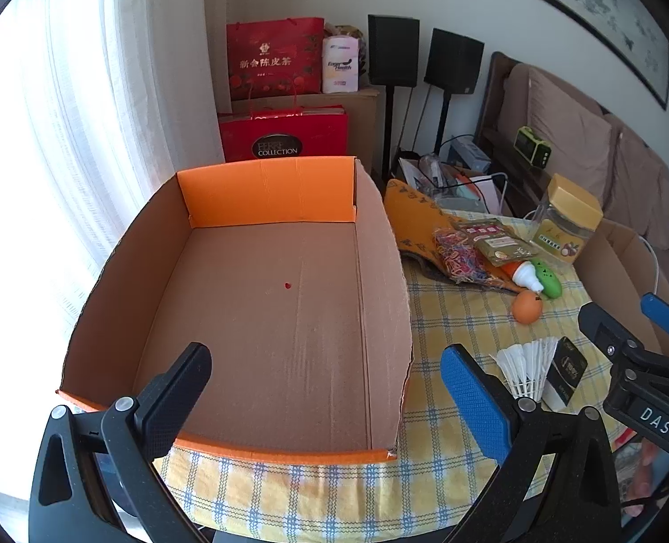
1. How far from the camera would you say the spot at pixel (255, 267) is?
A: 193 millimetres
B: 312 millimetres
B
2. How far from the camera would you say the spot at pixel (205, 422) is?
A: 193 millimetres
B: 62 millimetres
C: 132 millimetres
D: 90 millimetres
A
3. How far from the camera would you say the orange box @ (256, 301) is?
A: 35 millimetres
B: 281 millimetres
C: 69 millimetres
D: 140 millimetres
B
4. How far from the camera would you say the table @ (456, 336) is?
A: 171 millimetres
B: 259 millimetres
B
5. How far from the camera would you say the spot at pixel (378, 87) is?
A: 805 millimetres
B: 555 millimetres
A
6. How far from the camera would you say the spot at pixel (490, 296) is?
A: 156 millimetres
B: 1028 millimetres
C: 549 millimetres
D: 293 millimetres
D
